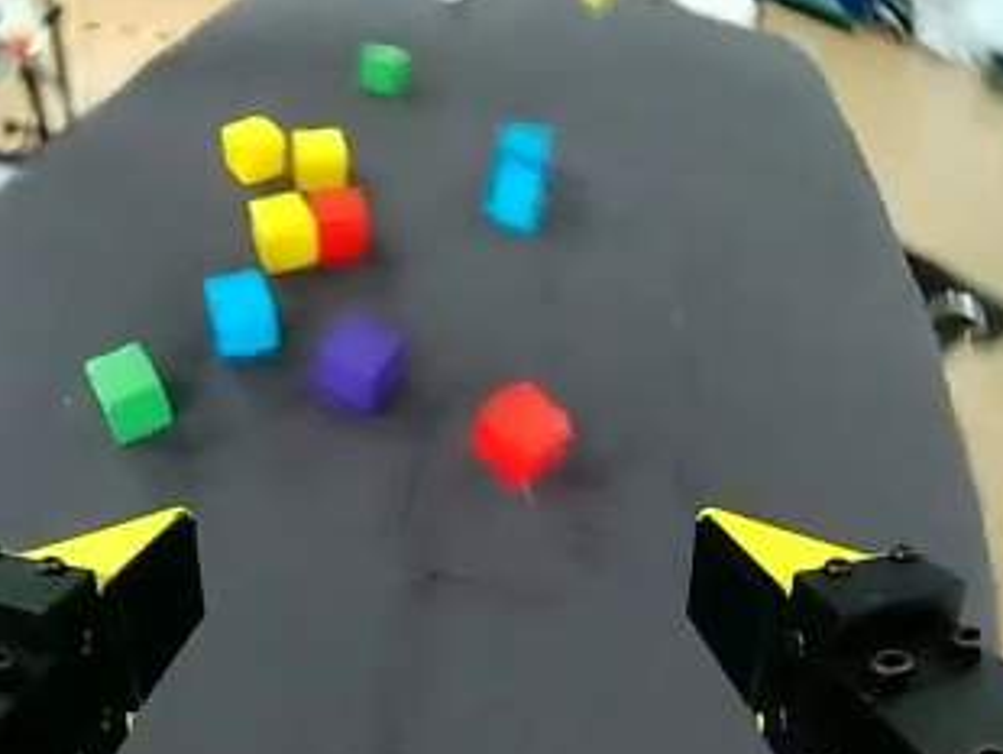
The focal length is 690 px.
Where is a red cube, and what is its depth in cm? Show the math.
Pixel: (525, 432)
Opposite edges: (488, 401), (554, 467)
Span in the image = sqrt((554 - 488)^2 + (467 - 401)^2) = 93 px
Actual span ≈ 4.2 cm
Distance = focal length * actual span / span in the image = 690 * 4.2 / 93 = 31.2 cm
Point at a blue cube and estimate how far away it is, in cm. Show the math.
Pixel: (237, 302)
Opposite edges: (235, 272), (252, 358)
Span in the image = sqrt((252 - 235)^2 + (358 - 272)^2) = 88 px
Actual span ≈ 4.4 cm
Distance = focal length * actual span / span in the image = 690 * 4.4 / 88 = 34.5 cm
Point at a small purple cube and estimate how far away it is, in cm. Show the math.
Pixel: (360, 370)
Opposite edges: (354, 412), (367, 319)
Span in the image = sqrt((367 - 354)^2 + (412 - 319)^2) = 94 px
Actual span ≈ 4.4 cm
Distance = focal length * actual span / span in the image = 690 * 4.4 / 94 = 32.3 cm
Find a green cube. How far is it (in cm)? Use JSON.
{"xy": [131, 393], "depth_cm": 27.2}
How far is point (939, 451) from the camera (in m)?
0.333
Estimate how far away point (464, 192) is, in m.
0.455
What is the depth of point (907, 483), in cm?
31.6
